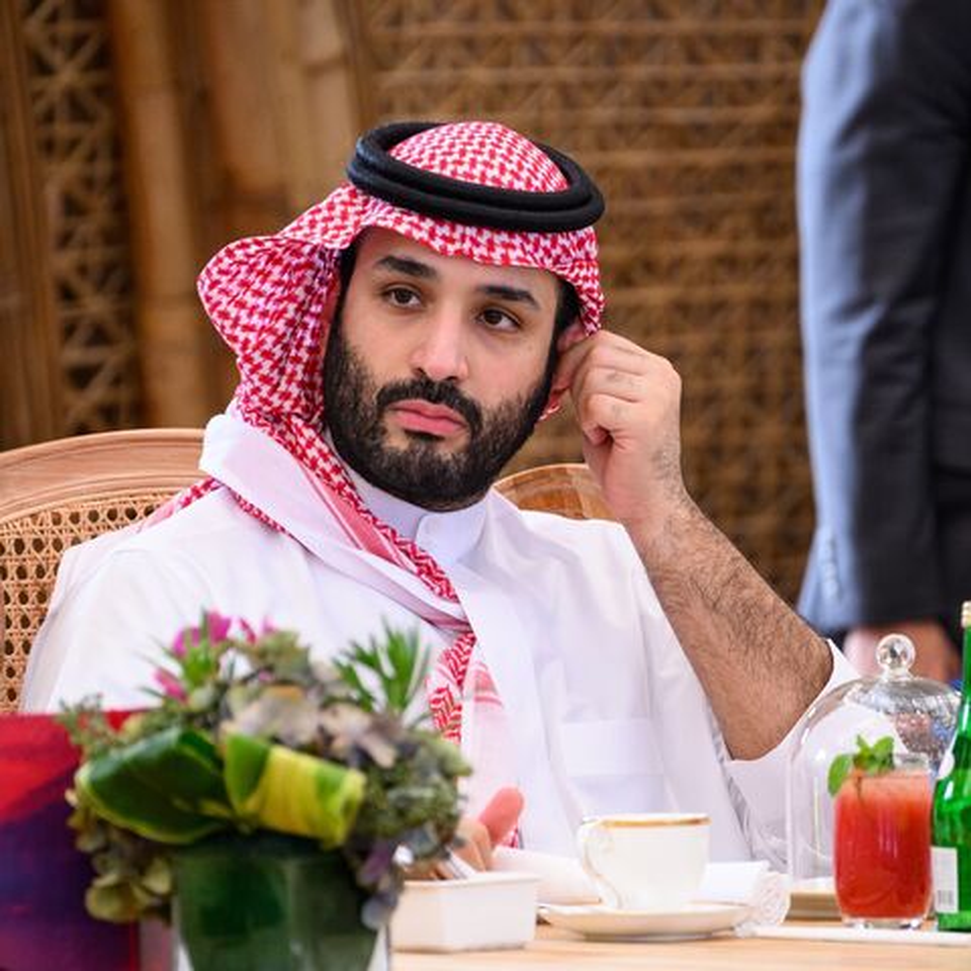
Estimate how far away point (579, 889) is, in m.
4.73
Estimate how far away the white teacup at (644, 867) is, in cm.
451.2
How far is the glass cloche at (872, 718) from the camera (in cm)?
527.0
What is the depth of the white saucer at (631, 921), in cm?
451.2
